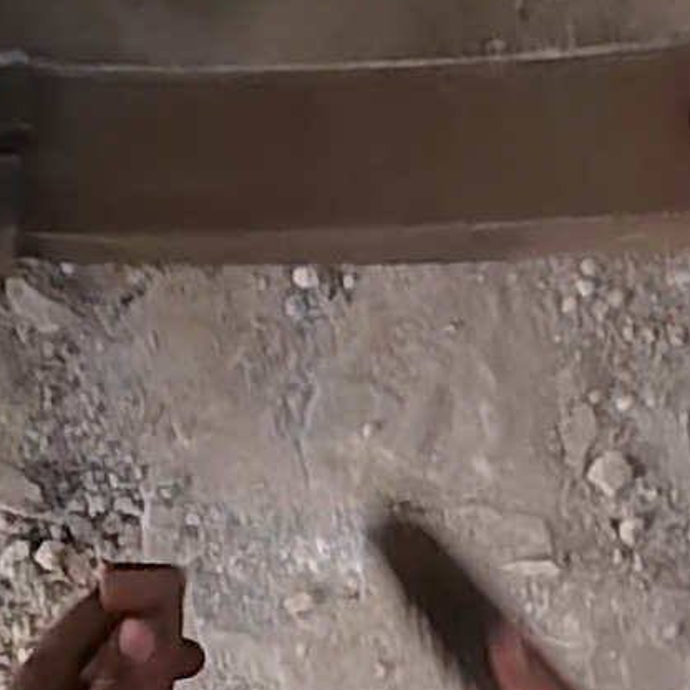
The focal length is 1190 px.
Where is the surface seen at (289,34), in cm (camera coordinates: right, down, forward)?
(-3.4, -17.4, 71.2)

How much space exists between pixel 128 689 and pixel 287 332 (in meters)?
0.298

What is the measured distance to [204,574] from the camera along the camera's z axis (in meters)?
0.631

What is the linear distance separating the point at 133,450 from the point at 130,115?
261 millimetres

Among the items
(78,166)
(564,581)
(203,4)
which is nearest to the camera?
(78,166)

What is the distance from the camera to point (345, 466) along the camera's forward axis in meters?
0.639

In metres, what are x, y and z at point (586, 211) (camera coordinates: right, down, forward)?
(0.082, -0.044, 0.439)

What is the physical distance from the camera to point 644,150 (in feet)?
1.436

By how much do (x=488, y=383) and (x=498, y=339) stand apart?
2.5cm

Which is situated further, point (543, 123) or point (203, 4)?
point (203, 4)

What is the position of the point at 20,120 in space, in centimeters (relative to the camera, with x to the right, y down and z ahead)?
(-11.2, -7.7, 41.6)

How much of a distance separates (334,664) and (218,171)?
0.297 meters

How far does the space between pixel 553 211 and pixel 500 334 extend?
0.222 metres

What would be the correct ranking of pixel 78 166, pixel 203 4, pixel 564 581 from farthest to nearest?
pixel 203 4
pixel 564 581
pixel 78 166

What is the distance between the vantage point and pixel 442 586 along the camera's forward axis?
1.494 feet

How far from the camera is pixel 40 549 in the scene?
2.047ft

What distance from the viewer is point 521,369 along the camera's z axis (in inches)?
25.75

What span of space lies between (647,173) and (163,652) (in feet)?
0.783

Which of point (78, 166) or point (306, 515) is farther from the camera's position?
point (306, 515)

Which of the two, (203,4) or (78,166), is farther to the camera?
(203,4)

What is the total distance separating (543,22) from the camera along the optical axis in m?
0.726

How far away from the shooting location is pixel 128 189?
1.393 feet

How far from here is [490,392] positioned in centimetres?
64.6
